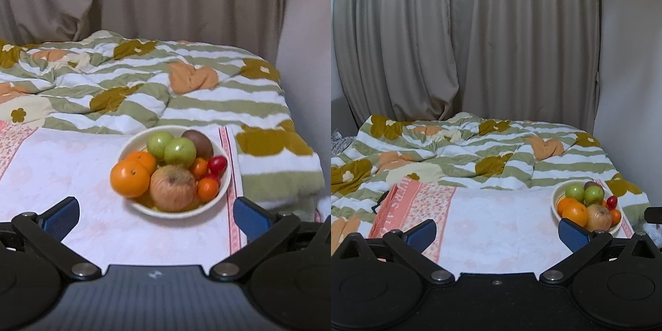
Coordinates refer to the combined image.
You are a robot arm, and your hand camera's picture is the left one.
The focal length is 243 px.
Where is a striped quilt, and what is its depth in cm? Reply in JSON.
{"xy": [119, 89], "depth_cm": 95.7}
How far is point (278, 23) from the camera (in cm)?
112.0
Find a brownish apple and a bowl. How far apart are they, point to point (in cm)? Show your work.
Brownish apple: at (172, 187), depth ≈ 33.9 cm
Bowl: at (222, 187), depth ≈ 37.8 cm
Offset across the image ≈ 8.6 cm
Depth offset = 37.8 − 33.9 = 3.9 cm
Total distance = √(offset across the image² + depth offset²) = √(8.6² + 3.9²) = 9.4 cm
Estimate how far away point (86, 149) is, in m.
0.489
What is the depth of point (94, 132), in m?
0.748
